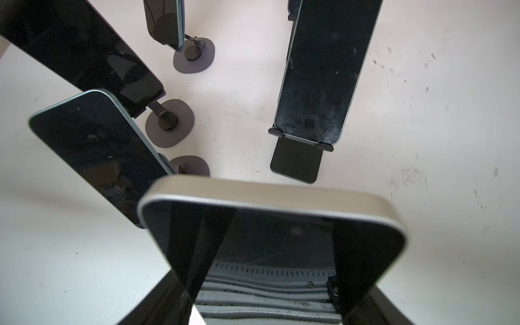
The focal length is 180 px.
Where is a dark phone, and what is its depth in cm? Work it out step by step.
Position in the image: (60, 31)
Opposite edges: (61, 77), (102, 17)
Apparent size = √((102 - 61)² + (77 - 17)²) = 73 px
Real size ≈ 7.2 cm
Distance from the camera = focal length · real size / apparent size = 180 · 7.2 / 73 = 17.8 cm
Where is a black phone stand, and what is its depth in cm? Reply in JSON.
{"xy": [194, 58], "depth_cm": 34.8}
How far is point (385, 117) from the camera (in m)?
0.289
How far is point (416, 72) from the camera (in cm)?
30.8
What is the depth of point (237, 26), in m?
0.374
